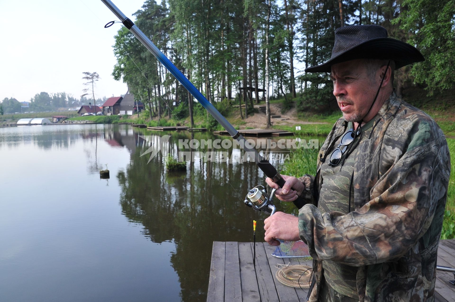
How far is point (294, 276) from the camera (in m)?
3.406
